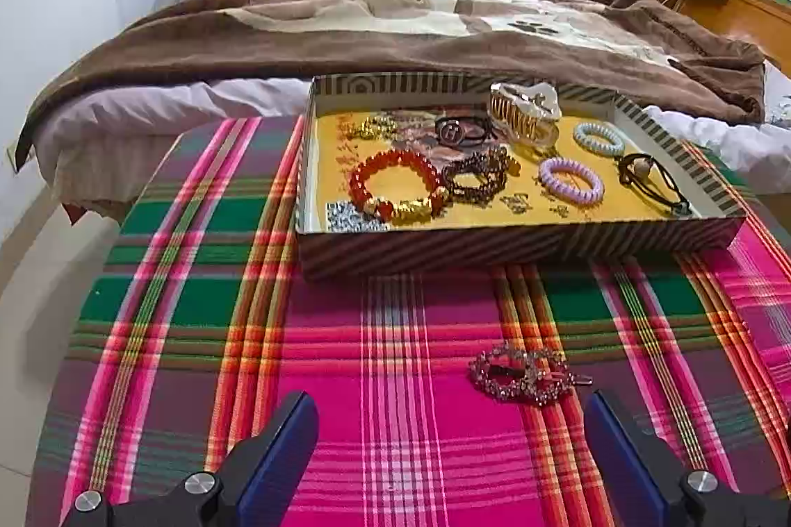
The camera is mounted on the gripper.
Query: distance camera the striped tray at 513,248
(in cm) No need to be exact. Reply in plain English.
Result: Relative to the camera, the striped tray at 513,248 sits at a depth of 24 cm.
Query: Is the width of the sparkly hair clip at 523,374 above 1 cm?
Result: yes
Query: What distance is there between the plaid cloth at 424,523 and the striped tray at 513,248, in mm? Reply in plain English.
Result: The striped tray at 513,248 lies at a distance from the plaid cloth at 424,523 of about 152 mm.
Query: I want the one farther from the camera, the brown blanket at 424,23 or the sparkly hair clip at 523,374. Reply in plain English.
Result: Checking the brown blanket at 424,23 against the sparkly hair clip at 523,374, the farther from the camera turns out to be the brown blanket.
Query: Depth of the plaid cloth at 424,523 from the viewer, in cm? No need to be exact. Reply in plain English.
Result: Looking through the camera, the plaid cloth at 424,523 is about 15 cm away.
